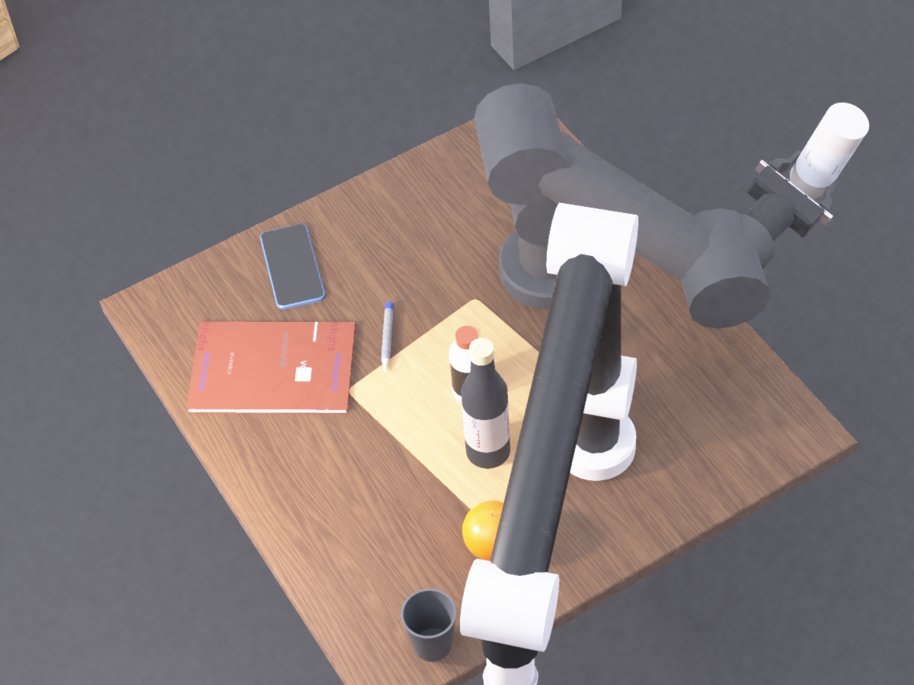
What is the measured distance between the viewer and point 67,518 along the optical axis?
128.63 inches

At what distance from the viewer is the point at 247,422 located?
2514 mm

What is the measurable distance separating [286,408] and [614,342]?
53.2 cm

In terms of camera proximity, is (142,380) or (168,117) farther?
(168,117)

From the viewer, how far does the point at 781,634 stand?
3.062 m

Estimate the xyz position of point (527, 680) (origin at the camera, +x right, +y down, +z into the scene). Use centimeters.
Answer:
(7.6, 36.5, 198.4)

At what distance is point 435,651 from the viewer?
88.76 inches

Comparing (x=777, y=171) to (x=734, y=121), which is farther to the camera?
(x=734, y=121)

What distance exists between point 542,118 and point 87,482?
4.343ft

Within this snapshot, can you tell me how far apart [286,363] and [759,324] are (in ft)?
3.939

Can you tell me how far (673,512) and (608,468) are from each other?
0.336 ft

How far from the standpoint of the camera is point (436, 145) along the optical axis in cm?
280.4

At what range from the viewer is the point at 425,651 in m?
2.253

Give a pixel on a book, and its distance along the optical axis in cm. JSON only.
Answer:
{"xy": [272, 367], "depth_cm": 255.6}

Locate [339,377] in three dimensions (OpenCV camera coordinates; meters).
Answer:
(-0.163, 0.048, 2.540)

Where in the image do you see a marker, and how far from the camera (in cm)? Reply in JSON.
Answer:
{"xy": [387, 334], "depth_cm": 257.4}

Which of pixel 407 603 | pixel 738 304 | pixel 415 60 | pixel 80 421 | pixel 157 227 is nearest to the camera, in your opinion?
pixel 407 603

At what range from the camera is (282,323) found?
260.2cm

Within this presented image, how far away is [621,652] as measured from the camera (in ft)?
10.027
